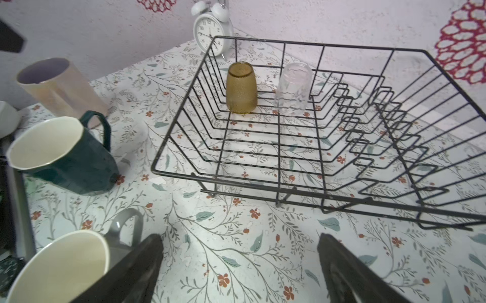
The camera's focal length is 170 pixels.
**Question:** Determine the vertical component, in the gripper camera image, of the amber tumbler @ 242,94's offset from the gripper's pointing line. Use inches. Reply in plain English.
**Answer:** That's 1.0 inches up, gripper frame.

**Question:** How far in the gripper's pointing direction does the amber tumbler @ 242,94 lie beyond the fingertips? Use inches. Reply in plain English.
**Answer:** That'd be 11.6 inches.

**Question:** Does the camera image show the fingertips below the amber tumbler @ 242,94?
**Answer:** Yes.

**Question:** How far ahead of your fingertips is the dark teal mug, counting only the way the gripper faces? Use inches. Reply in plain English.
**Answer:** I'd say 4.8 inches.

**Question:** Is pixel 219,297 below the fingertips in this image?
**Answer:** Yes.

